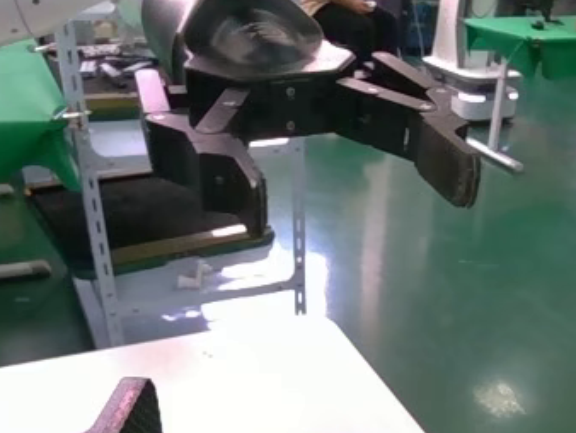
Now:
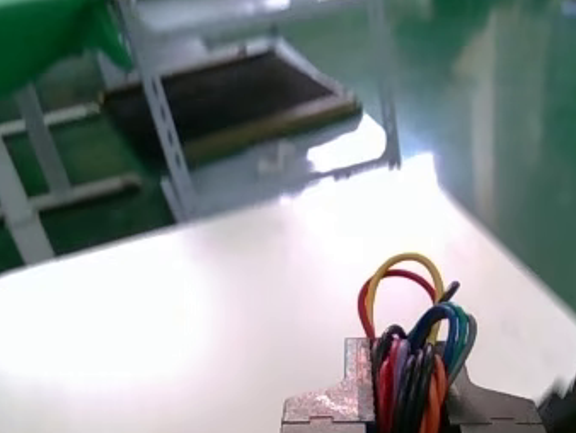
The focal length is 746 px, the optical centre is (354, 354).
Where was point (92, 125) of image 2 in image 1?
[3, 203]
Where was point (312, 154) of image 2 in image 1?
[226, 272]
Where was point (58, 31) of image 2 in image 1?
[15, 150]
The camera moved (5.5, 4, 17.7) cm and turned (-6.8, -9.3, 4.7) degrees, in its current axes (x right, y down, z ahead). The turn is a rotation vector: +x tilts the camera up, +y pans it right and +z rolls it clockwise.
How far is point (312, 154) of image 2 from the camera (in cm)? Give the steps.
Match in image 1: (226, 272)
Lens distortion: small
With the camera's turn undone = (226, 272) rotated by (6.8, 9.3, -4.7) degrees = (337, 189)
Parallax in y = 189 - 154 = 35 px
Pixels from centre = 189 - 354 = -165 px
Depth = (focal length * move down - pixels from centre * move ahead) / parallax = (746 * 4 - (-165) * 17.7) / 35 = (2984 - (-2920.5)) / 35 = 5904.5 / 35 = 168.7 cm
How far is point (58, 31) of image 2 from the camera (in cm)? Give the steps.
Match in image 1: (15, 150)
Lens distortion: small
With the camera's turn undone = (15, 150) rotated by (6.8, 9.3, -4.7) degrees = (124, 90)
Parallax in x = 124 - 58 = 66 px
Pixels from centre = 124 - 354 = -230 px
Depth = (focal length * move right - pixels from centre * move ahead) / parallax = (746 * 5.5 - (-230) * 17.7) / 66 = (4103 - (-4071)) / 66 = 8174 / 66 = 123.8 cm
